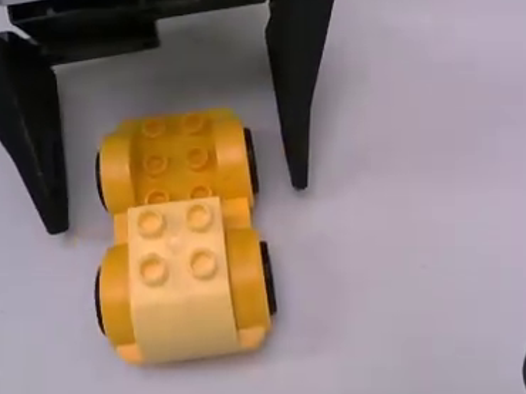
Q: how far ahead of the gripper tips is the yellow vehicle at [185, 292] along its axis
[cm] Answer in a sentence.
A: The forward offset of the yellow vehicle from the gripper's fingertips along the gripper's axis is 7 cm.
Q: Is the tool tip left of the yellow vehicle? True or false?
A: False
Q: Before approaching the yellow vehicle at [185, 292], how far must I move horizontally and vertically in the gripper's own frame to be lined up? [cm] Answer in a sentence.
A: Move the gripper 2 cm to the left and 4 cm down.
